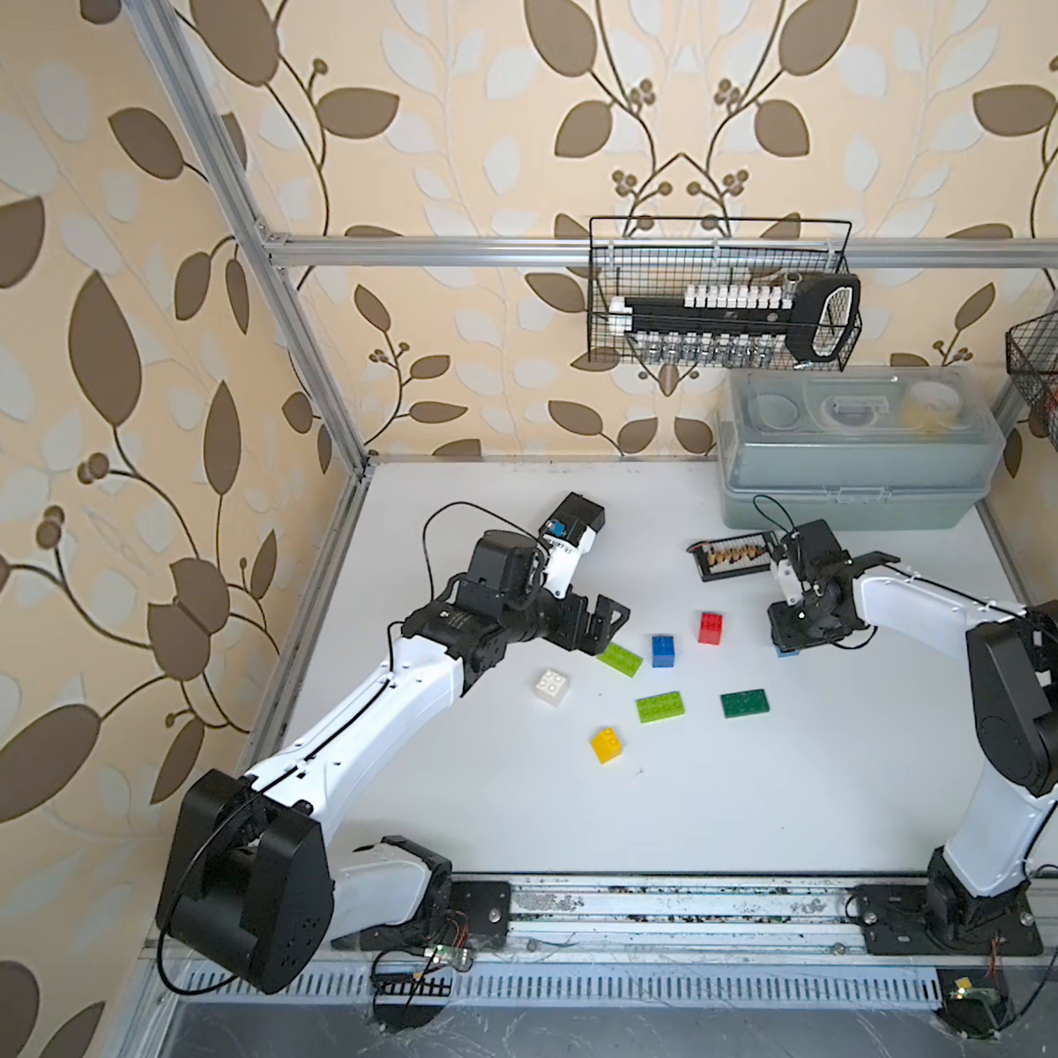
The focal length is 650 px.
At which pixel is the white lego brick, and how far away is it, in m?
(551, 687), 0.904 m
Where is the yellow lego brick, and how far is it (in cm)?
(606, 740), 86.9 cm
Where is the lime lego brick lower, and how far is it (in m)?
(659, 707), 0.916 m
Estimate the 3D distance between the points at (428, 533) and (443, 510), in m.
0.030
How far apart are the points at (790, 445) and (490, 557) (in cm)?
51.4
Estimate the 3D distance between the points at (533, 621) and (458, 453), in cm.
65.7
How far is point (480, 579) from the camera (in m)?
0.638
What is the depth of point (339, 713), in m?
0.496
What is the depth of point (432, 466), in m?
1.242
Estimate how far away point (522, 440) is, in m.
1.237
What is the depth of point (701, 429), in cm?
121.1
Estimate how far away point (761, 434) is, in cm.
97.1
